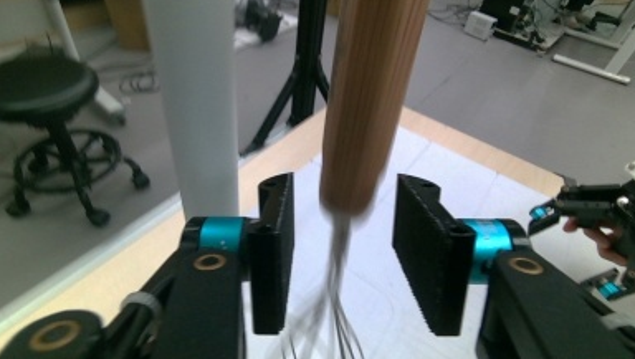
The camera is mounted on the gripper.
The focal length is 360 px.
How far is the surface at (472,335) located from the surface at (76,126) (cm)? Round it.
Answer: 164
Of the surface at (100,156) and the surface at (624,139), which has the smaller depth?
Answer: surface at (100,156)
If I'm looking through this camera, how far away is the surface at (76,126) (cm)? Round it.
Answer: 147
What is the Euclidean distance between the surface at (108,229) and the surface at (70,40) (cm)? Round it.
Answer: 90
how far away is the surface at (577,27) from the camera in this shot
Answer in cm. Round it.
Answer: 326
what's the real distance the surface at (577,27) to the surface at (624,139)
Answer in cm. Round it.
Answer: 184
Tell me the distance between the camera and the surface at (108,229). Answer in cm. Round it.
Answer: 115
